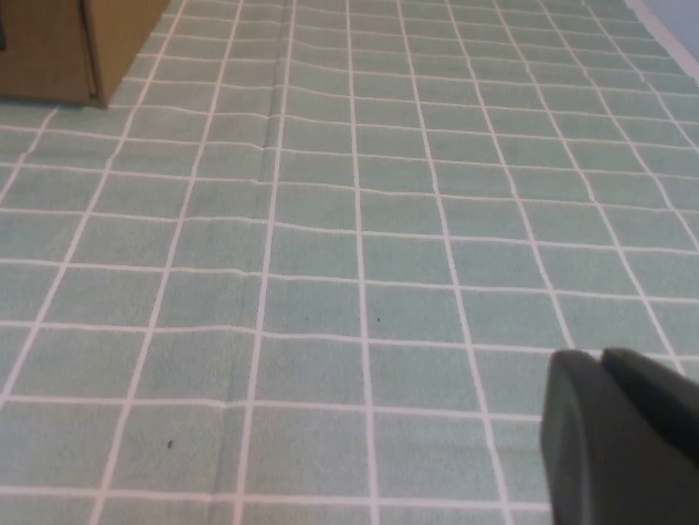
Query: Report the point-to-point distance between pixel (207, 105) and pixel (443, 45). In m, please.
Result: 0.218
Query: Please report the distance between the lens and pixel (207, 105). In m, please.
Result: 0.445
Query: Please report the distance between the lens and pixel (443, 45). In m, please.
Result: 0.556
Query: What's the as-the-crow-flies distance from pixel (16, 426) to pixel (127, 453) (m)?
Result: 0.045
